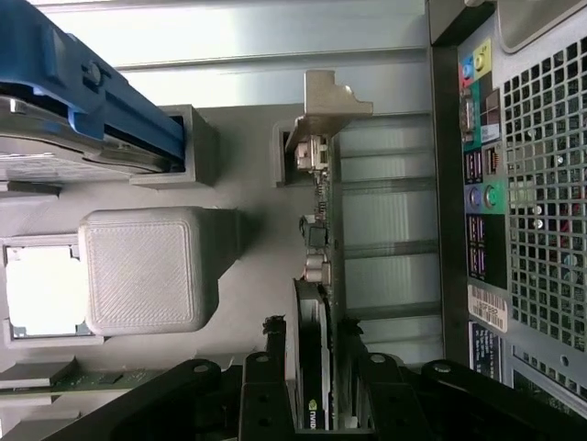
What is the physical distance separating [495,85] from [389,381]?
0.495ft

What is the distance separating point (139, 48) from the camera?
21.8cm

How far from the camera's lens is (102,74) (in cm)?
9.7

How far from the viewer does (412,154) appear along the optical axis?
0.221 meters

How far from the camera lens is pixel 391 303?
0.744ft

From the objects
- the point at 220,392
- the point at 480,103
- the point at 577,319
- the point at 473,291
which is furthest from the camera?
the point at 473,291

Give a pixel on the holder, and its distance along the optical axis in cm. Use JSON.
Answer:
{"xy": [202, 150], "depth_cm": 18.9}

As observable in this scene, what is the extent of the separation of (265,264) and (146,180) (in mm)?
84

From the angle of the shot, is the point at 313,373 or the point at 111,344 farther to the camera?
the point at 111,344

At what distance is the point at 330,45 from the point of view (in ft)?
0.713

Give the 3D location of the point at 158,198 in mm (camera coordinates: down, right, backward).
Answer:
(-16, -81, -216)

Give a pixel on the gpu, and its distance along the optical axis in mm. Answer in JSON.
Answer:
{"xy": [315, 267], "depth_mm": 151}

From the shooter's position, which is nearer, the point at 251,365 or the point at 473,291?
the point at 251,365

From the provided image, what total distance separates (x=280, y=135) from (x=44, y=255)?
0.151 meters

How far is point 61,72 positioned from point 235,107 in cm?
14.4

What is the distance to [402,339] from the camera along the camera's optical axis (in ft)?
0.747

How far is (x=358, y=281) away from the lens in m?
0.227

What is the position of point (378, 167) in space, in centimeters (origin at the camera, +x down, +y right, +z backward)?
(-3.5, 5.3, -22.3)

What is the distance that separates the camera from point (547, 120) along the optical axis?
0.141 meters
